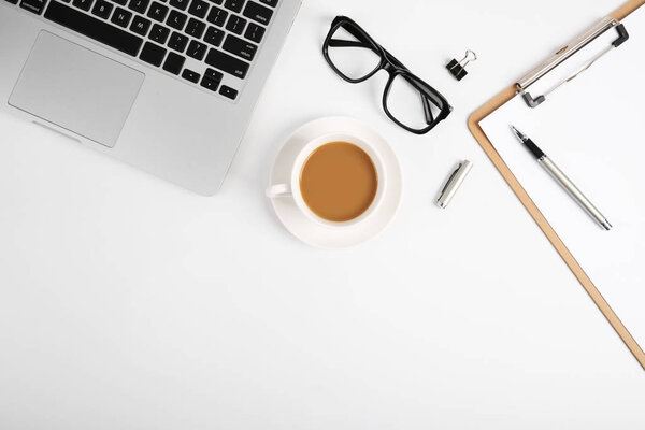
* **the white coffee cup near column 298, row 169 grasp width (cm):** 9.1
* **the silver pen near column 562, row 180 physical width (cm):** 1.0
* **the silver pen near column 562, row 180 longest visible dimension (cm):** 14.8
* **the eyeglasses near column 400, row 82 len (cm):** 15.0
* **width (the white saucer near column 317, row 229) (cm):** 13.6
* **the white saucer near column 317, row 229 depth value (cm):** 65.7
